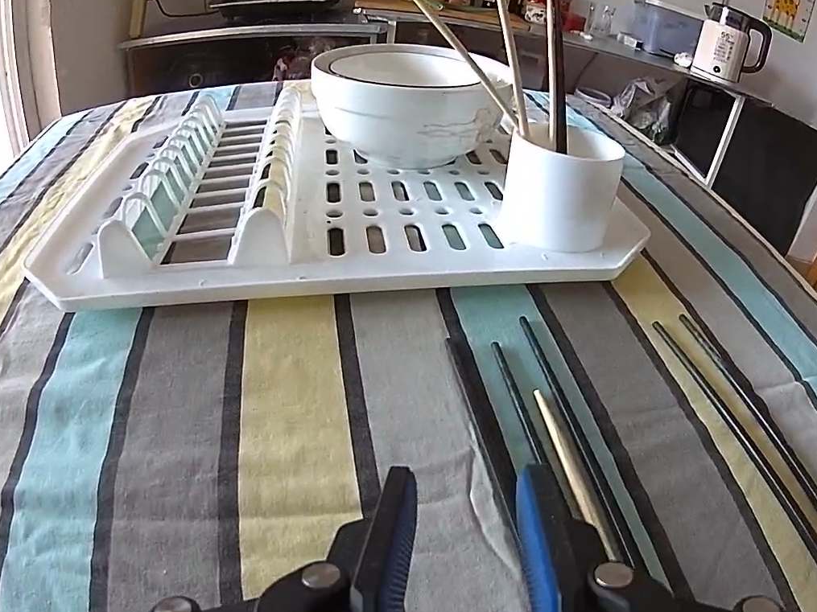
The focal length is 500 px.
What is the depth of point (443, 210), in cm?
30.5
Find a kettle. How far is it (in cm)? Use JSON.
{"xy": [728, 30], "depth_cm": 97.5}
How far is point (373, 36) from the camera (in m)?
0.986
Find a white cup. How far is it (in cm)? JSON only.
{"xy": [558, 200], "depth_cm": 25.5}
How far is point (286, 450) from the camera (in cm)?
17.2
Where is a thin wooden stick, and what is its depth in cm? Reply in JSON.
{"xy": [509, 41], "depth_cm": 23.8}
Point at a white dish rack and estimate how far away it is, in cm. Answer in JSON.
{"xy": [213, 204], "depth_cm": 27.8}
